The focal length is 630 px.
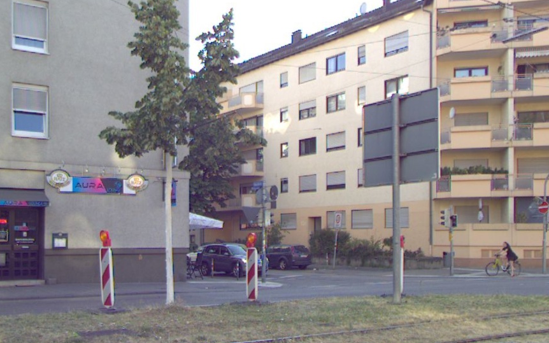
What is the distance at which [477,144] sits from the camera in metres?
40.3

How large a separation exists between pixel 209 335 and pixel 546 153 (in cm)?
3658

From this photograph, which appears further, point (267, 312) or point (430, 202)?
point (430, 202)

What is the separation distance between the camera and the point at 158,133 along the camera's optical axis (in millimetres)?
9982

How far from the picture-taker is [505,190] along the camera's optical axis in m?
38.7

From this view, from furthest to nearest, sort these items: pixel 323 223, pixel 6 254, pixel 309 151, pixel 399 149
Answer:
pixel 309 151, pixel 323 223, pixel 6 254, pixel 399 149

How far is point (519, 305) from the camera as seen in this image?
1289cm

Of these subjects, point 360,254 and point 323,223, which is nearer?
point 360,254

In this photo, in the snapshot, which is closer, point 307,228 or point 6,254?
point 6,254

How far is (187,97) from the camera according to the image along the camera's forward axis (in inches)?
416

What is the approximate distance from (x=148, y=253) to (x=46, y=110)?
6.02 metres

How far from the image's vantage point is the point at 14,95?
19580mm

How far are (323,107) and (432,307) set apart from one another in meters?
37.2

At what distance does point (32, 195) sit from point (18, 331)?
11.7m

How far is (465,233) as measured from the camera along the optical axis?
127 ft

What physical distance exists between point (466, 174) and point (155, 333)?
1301 inches

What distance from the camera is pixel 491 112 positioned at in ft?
135

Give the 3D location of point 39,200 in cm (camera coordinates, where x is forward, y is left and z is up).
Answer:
(1956, 762, -86)

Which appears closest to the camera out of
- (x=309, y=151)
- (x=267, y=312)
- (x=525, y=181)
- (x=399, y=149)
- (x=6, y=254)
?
(x=267, y=312)

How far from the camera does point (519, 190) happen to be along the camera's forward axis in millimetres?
39226

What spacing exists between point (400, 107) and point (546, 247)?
2789 centimetres

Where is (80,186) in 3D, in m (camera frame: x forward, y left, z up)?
(20.60, 6.57, -0.44)

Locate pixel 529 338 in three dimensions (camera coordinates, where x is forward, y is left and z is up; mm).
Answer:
(9057, -3461, -2227)
